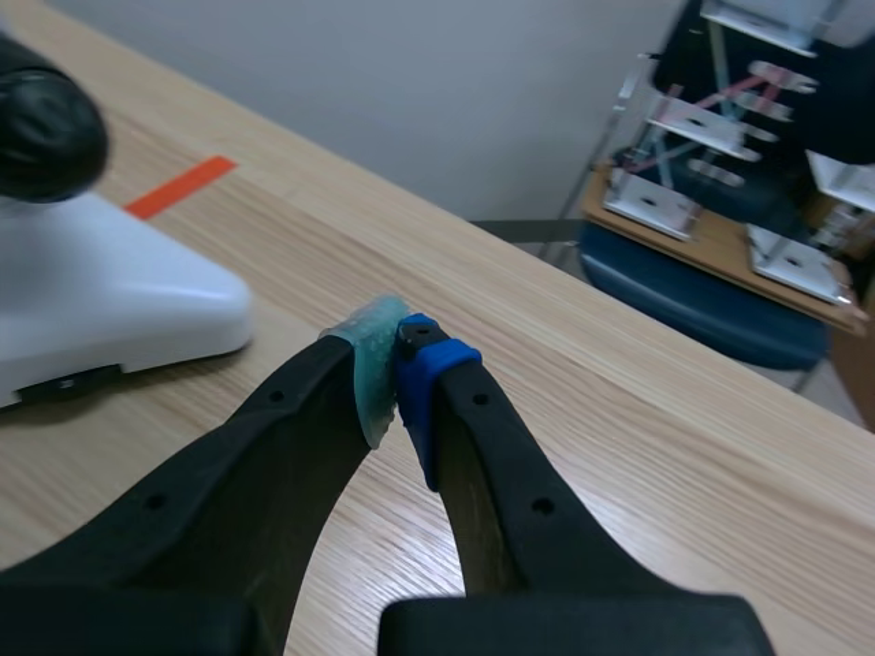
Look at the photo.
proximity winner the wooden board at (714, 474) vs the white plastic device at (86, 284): The white plastic device.
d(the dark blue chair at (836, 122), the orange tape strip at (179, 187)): 106.9 centimeters.
